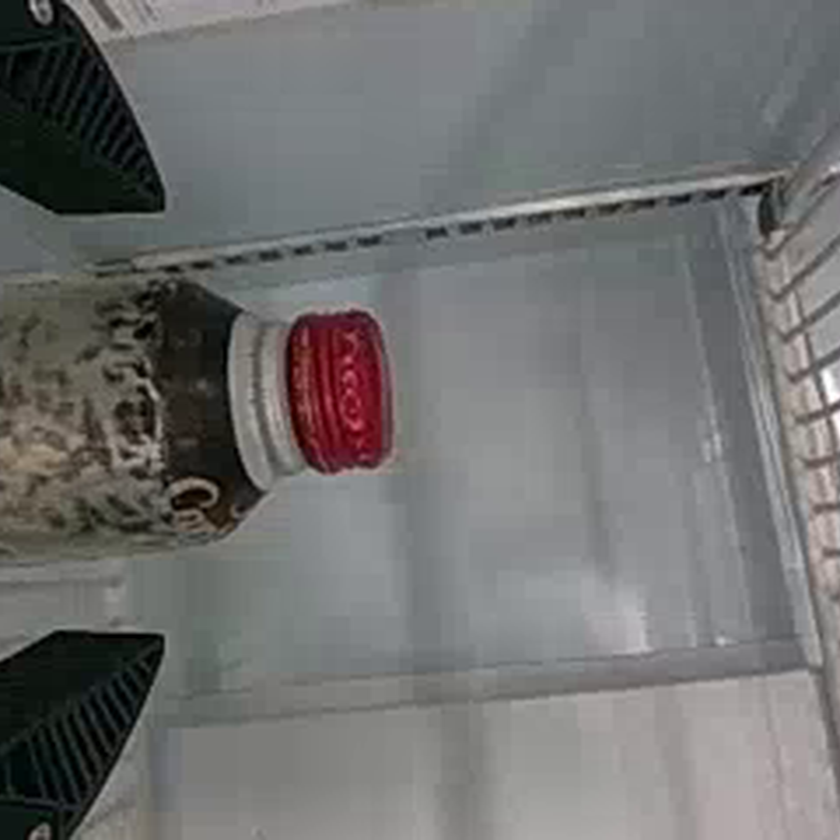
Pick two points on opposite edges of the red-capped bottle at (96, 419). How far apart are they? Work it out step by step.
Physical size ≈ 6.0 cm
Edges: (87, 286), (107, 554)
Size in the image = √((107 − 87)² + (554 − 286)²) = 269 px
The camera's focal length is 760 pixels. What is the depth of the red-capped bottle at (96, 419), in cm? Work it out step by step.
Depth = focal length × physical size ÷ size in the image = 760 × 6.0 ÷ 269 = 17.0 cm
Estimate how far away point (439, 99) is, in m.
0.227
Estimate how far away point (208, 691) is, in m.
0.316
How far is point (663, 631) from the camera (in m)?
0.307
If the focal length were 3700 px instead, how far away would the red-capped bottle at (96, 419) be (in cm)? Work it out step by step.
Depth = focal length × physical size ÷ size in the image = 3700 × 6.0 ÷ 269 = 82.5 cm
